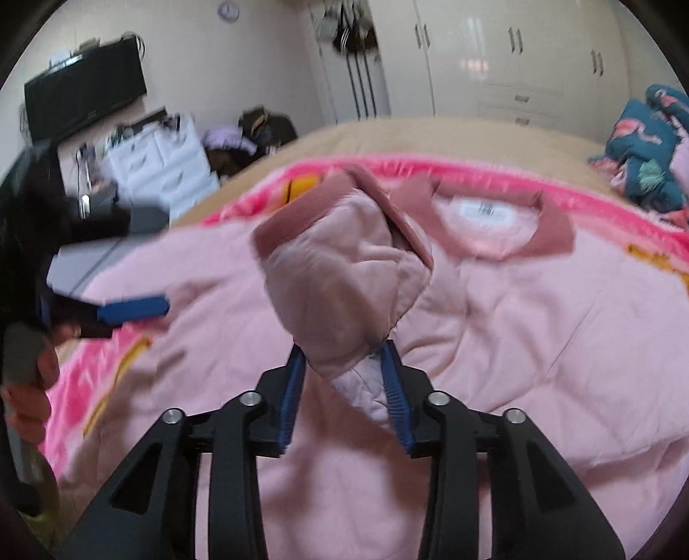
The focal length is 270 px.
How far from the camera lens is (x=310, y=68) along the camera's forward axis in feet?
7.71

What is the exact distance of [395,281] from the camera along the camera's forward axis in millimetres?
117

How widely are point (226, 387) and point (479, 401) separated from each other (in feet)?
0.54

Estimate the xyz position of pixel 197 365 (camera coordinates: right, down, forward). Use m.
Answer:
(-0.115, 0.065, 0.179)

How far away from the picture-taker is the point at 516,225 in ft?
0.82

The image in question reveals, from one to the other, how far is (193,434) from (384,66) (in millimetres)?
2555

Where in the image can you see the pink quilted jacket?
[538, 327]

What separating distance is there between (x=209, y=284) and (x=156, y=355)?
90 millimetres

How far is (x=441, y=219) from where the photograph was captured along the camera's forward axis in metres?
0.25

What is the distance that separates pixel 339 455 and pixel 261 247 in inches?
4.51

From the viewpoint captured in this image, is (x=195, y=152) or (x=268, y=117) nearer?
(x=195, y=152)

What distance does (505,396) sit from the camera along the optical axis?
12.3cm

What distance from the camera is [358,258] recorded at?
107 mm

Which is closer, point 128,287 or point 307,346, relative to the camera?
point 307,346

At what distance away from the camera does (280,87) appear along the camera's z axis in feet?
6.79

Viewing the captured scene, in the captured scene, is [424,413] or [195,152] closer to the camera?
[424,413]

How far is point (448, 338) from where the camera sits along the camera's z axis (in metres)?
0.13

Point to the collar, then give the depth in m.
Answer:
[551,232], 0.207 m

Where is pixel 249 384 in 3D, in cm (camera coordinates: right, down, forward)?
(-6.4, 6.9, 16.4)
